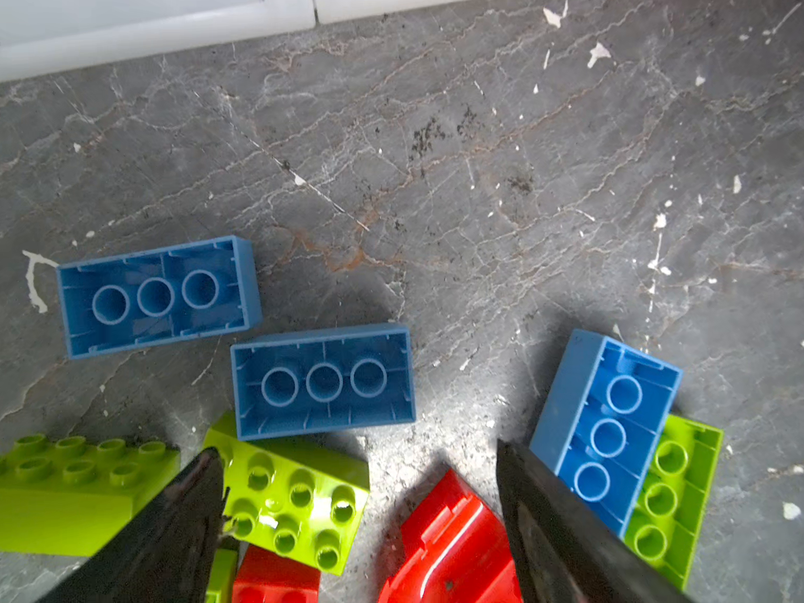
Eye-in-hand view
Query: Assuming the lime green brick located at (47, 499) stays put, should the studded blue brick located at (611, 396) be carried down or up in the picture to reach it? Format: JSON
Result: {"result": "down"}
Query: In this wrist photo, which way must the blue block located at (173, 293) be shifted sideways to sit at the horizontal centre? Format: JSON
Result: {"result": "right"}
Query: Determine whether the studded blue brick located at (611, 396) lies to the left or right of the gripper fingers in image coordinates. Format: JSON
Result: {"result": "right"}
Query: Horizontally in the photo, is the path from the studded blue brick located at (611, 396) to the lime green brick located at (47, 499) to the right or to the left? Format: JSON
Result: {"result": "left"}
